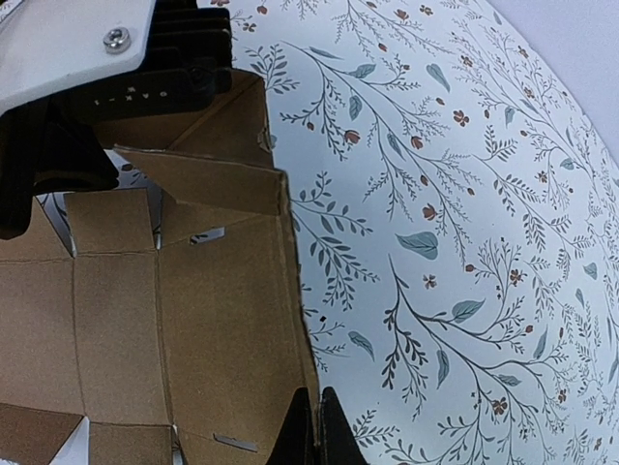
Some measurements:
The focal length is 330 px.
Camera-to-pixel (83,201) range?
Answer: around 16.2 cm
Give the depth of pixel (398,244) relative to the camera.
Answer: around 21.8 cm
When you look at this picture and think about how far things are from the camera, which would you say is nearer, pixel (557,450) or pixel (225,107)?
Answer: pixel (225,107)
From the viewpoint of this shot, is pixel (287,65) under 47 cm away? Return a boolean.
Answer: true
Tell me how far into the scene pixel (348,73) sits, measured from the camera.
Answer: around 24.2 cm
Range to pixel (480,340)?
Answer: around 21.5 cm
